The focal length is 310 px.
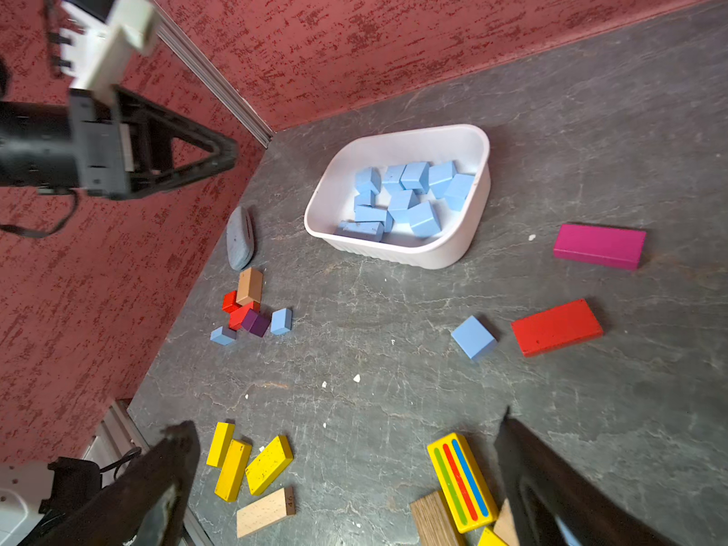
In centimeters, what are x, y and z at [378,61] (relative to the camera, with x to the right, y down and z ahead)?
(2.5, -36.0, 55.6)

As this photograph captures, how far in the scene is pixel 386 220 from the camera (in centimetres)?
42.3

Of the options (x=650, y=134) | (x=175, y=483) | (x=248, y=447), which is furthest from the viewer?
(x=248, y=447)

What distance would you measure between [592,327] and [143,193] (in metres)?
0.35

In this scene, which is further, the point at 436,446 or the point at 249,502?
the point at 249,502

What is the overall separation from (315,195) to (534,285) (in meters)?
0.31

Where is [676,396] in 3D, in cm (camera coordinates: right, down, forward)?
(21.8, 8.1, 23.3)

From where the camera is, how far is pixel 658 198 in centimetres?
29.1

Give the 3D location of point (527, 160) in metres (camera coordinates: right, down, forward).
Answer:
(0.192, -0.125, 0.376)

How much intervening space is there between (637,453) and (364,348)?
0.24 metres

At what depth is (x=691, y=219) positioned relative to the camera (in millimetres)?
272

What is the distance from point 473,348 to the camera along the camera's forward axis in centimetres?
30.1

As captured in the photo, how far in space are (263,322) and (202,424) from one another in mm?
177

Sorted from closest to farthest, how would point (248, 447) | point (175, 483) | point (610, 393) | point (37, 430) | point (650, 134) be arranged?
1. point (175, 483)
2. point (610, 393)
3. point (650, 134)
4. point (248, 447)
5. point (37, 430)

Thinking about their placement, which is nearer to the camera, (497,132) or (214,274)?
(497,132)

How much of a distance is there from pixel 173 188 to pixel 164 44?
68.8cm

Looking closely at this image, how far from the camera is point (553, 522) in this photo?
3.32 inches

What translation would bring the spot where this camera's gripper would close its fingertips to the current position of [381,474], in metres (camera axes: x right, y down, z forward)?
(0.023, 0.136, 0.212)

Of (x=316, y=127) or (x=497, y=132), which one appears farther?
(x=316, y=127)

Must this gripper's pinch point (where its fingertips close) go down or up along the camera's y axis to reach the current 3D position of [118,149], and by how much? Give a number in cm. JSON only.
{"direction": "up", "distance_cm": 12.4}

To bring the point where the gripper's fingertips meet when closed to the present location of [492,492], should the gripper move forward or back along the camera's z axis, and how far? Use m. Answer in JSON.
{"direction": "forward", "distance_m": 0.164}

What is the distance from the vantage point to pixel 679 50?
0.34 meters

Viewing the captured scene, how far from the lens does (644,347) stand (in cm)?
25.2

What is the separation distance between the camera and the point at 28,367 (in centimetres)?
53.0

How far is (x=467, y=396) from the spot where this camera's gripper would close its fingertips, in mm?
236

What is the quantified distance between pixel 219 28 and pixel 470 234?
0.66 meters

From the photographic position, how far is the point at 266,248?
1.937ft
